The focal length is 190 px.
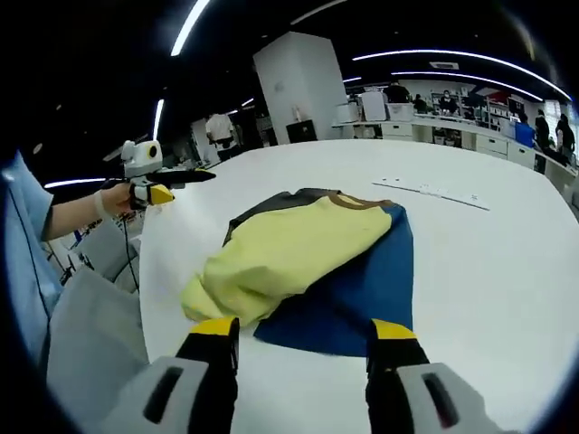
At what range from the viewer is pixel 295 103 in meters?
2.430

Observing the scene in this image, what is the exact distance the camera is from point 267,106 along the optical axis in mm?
2843

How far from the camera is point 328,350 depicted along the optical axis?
0.148 metres

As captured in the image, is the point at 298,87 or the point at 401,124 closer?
the point at 401,124

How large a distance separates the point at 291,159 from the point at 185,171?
581 millimetres

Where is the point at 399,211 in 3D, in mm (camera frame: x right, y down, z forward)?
(156, -31, 269)

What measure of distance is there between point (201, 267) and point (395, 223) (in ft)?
1.098

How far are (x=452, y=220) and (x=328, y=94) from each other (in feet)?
10.080

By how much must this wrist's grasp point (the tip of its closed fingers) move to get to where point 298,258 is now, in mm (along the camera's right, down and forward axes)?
(-11, -28, 62)

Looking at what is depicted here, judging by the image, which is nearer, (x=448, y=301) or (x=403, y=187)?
(x=448, y=301)

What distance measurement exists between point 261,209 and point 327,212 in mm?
152

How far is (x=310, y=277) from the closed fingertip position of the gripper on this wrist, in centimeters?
4.7

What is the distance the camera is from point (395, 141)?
2.540ft

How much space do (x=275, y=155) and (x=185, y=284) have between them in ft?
2.938

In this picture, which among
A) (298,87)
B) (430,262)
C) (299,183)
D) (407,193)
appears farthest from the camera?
(298,87)

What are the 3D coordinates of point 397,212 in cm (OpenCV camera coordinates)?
(15.3, -2.9, 26.9)

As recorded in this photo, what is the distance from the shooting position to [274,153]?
1.104 meters

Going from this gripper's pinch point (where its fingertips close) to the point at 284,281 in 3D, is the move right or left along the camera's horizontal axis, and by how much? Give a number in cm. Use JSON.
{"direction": "left", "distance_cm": 2.4}

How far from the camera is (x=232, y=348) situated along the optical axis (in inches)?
2.96

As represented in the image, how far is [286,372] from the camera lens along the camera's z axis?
0.457 feet

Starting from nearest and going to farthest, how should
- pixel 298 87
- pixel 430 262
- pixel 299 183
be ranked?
pixel 430 262, pixel 299 183, pixel 298 87

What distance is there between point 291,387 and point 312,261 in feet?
0.404

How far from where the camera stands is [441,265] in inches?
7.54

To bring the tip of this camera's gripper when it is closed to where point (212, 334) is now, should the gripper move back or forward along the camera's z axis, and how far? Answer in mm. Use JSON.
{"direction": "back", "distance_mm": 46}

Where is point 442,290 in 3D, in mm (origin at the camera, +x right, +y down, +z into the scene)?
(163, 68, 164)

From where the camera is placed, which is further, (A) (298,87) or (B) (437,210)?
(A) (298,87)

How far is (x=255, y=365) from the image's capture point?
0.151 m
